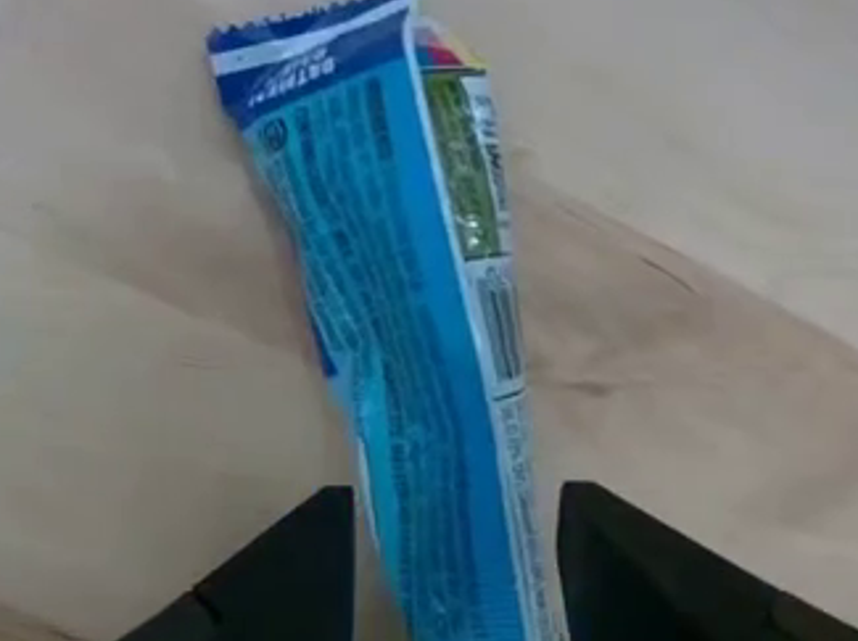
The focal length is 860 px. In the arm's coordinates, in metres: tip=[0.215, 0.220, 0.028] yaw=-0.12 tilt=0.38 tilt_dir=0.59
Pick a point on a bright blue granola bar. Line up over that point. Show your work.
Bright blue granola bar: at (421, 370)
Spot straight below the gripper: (420, 494)
Gap right in the image ≈ 0.001 m
Gap up in the image ≈ 0.018 m
Image right, in the arm's axes = (cos(yaw), sin(yaw)) = (cos(-0.12), sin(-0.12)) = (0.993, -0.120)
Image up, in the arm's axes = (-sin(yaw), cos(yaw)) = (0.120, 0.993)
Move = gap right · image right + gap up · image up = 0.001 · (0.993, -0.120) + 0.018 · (0.120, 0.993) = (0.003, 0.018) m
New position = tip + move = (0.215, 0.220) + (0.003, 0.018) = (0.218, 0.238) m
Length of the move = √(0.003² + 0.018²) = 0.018 m
Lined up already (within 0.02 m)? 0.018 < 0.02, so yes
